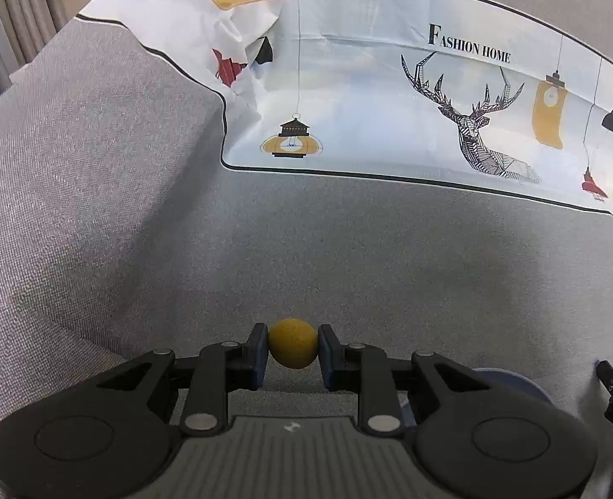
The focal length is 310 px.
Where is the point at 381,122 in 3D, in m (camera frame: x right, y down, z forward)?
(0.092, -0.154, 0.349)

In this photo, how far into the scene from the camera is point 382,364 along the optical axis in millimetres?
89

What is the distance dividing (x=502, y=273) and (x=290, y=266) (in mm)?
194

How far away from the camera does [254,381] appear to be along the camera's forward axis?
9.6 cm

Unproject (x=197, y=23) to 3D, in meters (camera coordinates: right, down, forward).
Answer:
(-0.095, -0.203, 0.212)

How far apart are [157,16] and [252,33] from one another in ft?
0.40

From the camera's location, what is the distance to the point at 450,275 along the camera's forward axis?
0.799 ft

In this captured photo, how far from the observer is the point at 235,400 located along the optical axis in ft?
0.61

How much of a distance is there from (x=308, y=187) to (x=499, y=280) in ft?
0.65

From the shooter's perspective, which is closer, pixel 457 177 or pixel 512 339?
pixel 512 339

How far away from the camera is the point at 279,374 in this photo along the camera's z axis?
0.648 feet

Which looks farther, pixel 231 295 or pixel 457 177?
pixel 457 177

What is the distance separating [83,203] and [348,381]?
0.449 feet

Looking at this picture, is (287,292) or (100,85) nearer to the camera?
(100,85)

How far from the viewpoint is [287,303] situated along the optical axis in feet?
0.74

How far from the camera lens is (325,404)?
7.35 inches

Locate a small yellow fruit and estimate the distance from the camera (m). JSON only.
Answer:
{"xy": [293, 341], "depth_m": 0.129}

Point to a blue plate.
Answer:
(512, 382)

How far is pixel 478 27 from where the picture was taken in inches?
10.89
